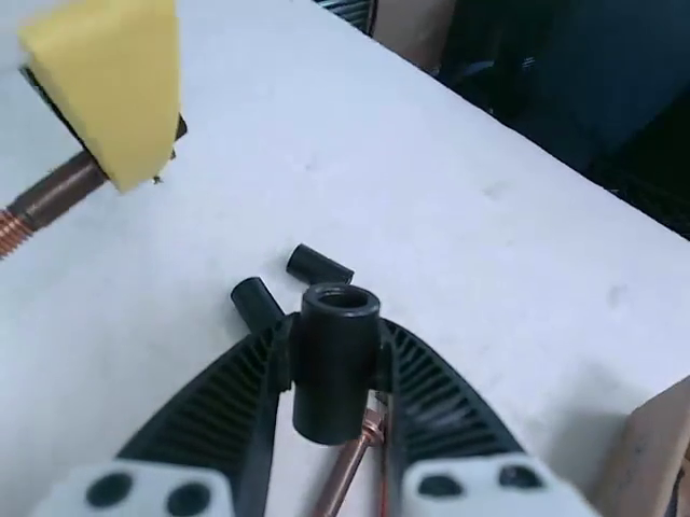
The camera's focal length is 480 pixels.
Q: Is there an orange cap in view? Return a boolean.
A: false
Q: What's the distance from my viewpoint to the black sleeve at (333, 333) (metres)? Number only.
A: 0.117
